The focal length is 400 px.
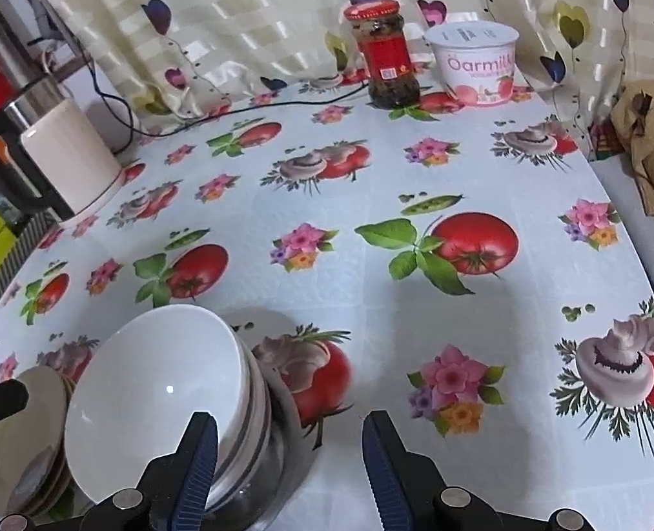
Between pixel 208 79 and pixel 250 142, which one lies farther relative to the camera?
pixel 208 79

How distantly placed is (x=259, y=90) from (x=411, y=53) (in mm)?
258

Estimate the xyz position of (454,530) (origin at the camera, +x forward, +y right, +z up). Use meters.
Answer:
(0.065, 0.028, -0.052)

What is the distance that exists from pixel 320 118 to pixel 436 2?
263mm

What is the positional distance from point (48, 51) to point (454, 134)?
772 mm

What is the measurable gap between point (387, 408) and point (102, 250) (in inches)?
16.06

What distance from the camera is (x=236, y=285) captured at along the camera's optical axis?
0.327 metres

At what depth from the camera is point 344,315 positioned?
276 millimetres

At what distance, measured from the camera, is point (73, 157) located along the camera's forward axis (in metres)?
0.492

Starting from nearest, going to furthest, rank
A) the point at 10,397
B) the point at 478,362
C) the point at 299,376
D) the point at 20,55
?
the point at 10,397 → the point at 478,362 → the point at 299,376 → the point at 20,55

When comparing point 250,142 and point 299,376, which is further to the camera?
point 250,142

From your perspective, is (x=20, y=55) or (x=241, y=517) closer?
(x=241, y=517)

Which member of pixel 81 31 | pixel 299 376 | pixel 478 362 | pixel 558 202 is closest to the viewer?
pixel 478 362

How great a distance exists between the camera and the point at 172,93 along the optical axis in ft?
2.068

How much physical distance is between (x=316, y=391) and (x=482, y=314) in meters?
0.119

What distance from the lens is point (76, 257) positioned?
1.519 feet

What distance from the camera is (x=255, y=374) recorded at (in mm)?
173

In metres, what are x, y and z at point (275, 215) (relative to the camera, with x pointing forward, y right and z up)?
(0.378, -0.049, 0.049)

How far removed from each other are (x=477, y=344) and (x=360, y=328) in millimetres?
79

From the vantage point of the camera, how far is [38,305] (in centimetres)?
42.3

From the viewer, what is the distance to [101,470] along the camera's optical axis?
0.154 m

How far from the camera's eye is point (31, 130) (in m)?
0.431

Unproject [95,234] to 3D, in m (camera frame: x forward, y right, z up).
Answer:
(0.487, -0.319, 0.052)
